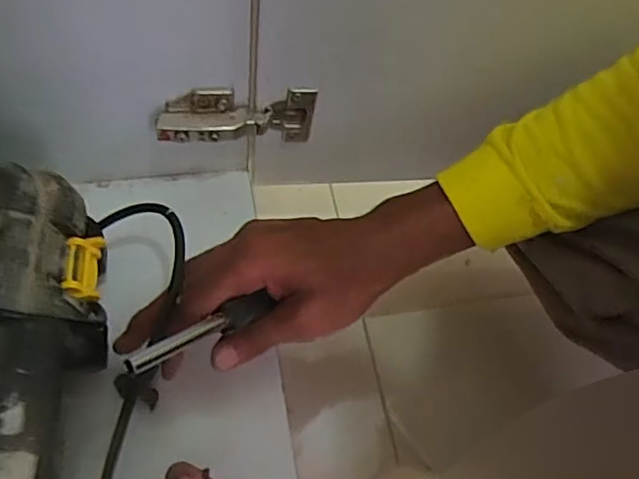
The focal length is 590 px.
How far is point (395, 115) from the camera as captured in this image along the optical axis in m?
0.472

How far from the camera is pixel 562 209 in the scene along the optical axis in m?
0.377

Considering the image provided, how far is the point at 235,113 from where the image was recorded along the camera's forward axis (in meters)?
0.441

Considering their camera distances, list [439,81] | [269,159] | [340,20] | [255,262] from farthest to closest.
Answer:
[269,159] > [439,81] > [340,20] > [255,262]

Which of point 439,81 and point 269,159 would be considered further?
point 269,159

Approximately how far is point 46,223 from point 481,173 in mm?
269

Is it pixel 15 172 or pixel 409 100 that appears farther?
pixel 409 100

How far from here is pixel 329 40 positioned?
0.405 m

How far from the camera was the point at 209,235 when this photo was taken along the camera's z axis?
20.36 inches

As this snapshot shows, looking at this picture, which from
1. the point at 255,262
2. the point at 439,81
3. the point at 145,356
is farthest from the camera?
the point at 439,81

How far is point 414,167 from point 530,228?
166 millimetres

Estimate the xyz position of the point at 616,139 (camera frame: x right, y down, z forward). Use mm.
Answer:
(178, -60, 358)

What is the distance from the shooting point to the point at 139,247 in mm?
473

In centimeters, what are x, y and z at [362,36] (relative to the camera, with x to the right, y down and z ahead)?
(2.9, -13.8, 40.4)

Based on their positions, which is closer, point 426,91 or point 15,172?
point 15,172

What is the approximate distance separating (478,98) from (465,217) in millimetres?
135

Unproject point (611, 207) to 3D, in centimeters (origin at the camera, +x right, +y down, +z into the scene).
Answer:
(18.5, -2.0, 38.0)

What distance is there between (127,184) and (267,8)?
204mm

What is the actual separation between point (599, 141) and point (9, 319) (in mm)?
351

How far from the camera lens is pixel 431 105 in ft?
1.531

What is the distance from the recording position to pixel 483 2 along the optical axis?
386 millimetres

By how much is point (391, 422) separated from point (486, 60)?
32.5 centimetres

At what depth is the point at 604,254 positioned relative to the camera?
41.0 cm
